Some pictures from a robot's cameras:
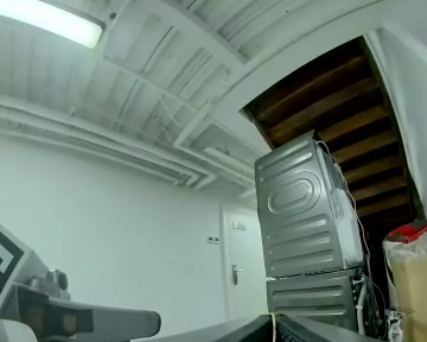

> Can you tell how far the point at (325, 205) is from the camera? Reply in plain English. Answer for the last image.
It's roughly 0.76 meters from the lens.
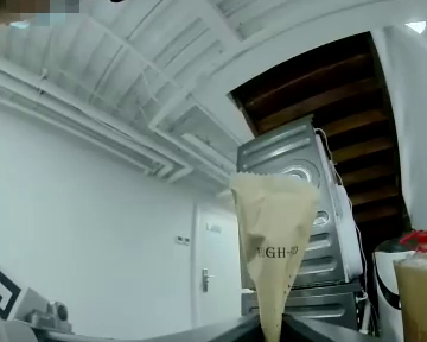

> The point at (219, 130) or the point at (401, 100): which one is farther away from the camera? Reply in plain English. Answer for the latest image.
Farther: the point at (219, 130)
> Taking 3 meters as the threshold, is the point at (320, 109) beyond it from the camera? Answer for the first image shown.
No.
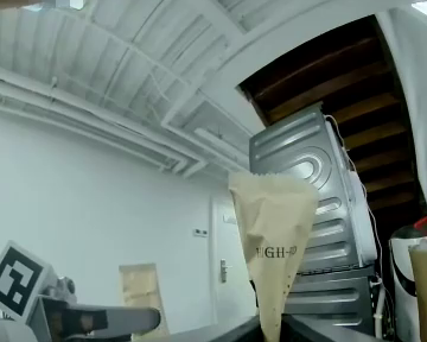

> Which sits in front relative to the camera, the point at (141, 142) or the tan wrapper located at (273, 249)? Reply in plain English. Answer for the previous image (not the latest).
Pretty sure it's the tan wrapper located at (273, 249).
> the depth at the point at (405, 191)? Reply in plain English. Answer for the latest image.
1.27 meters.
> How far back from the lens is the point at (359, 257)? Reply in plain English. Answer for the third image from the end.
Approximately 0.59 meters.
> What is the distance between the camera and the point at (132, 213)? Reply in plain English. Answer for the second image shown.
The depth is 2.00 meters.
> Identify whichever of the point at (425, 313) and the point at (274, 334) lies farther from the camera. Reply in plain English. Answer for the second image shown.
The point at (425, 313) is further away.
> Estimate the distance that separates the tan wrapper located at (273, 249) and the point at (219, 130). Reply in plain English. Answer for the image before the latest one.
About 2.08 meters apart.
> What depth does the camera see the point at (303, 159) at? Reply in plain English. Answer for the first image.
Maybe 0.98 meters.
